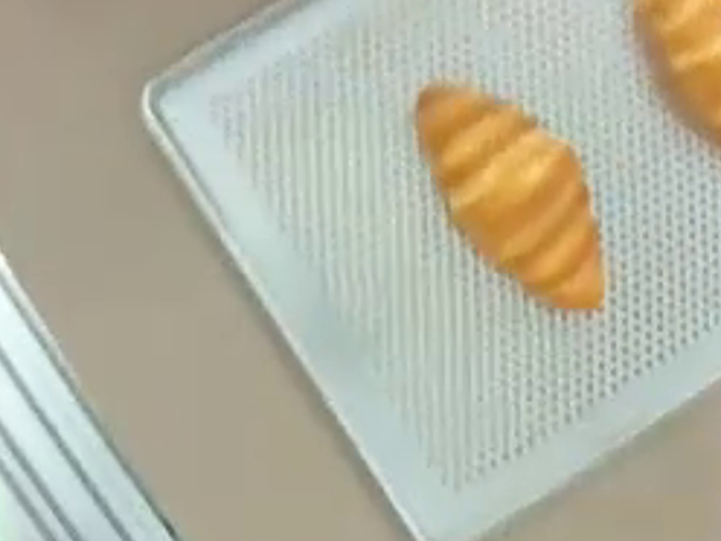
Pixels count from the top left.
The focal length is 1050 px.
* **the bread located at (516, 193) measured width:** 69 millimeters
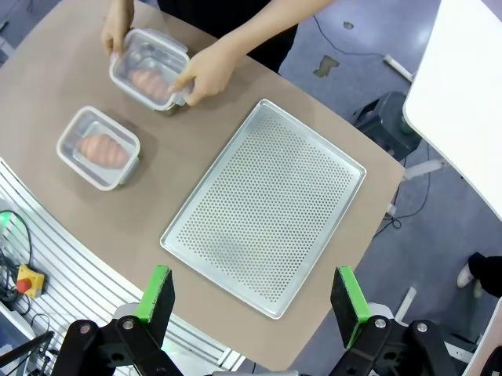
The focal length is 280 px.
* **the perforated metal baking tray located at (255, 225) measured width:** 307 millimeters
